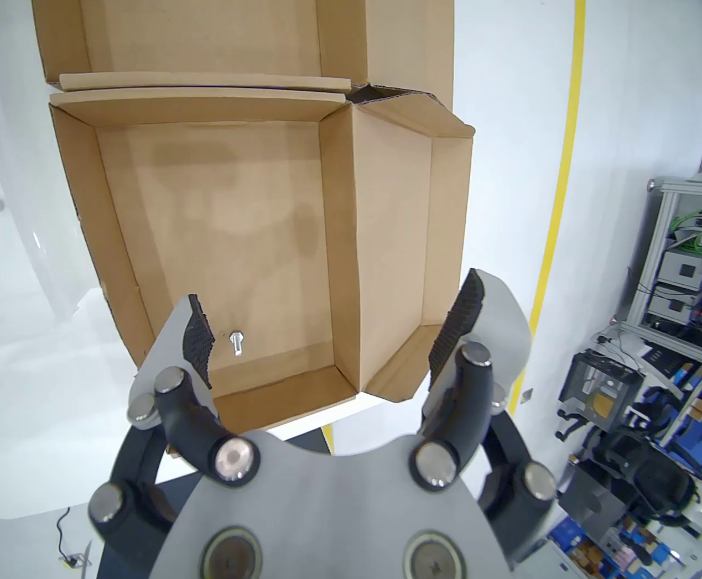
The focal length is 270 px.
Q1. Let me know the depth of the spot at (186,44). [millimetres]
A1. approximately 205 millimetres

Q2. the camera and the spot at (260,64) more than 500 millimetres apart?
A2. no

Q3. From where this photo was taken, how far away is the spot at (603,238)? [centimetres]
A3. approximately 180.7 centimetres

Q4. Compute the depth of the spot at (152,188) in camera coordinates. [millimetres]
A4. approximately 233 millimetres

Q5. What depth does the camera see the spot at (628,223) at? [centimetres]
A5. approximately 187.5 centimetres

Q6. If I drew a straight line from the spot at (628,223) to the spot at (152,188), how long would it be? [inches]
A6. approximately 109.7 inches

